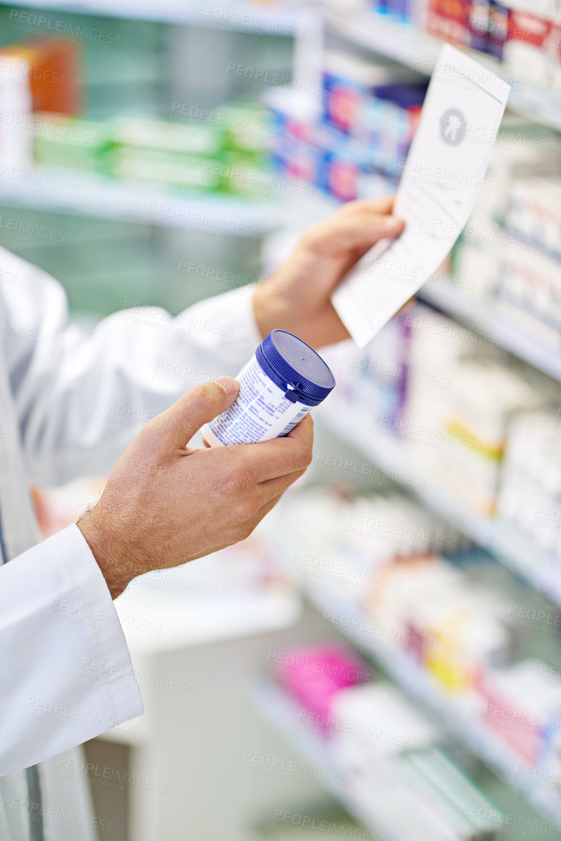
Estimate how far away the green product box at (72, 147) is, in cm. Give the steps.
Edge pixels: (33, 137), (110, 149)
Physical span ≈ 22.2 cm
Span in the image = √((110 − 33)² + (149 − 137)²) = 78 px
Focal length ≈ 850 px
Distance from the camera = focal length × physical span ÷ span in the image = 850 × 22.2 ÷ 78 = 241.9 cm
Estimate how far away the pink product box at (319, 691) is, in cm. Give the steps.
Edge pixels: (276, 660), (331, 722)
Physical span ≈ 22.6 cm
Span in the image = √((331 − 276)² + (722 − 660)²) = 83 px
Distance from the camera = focal length × physical span ÷ span in the image = 850 × 22.6 ÷ 83 = 231.4 cm
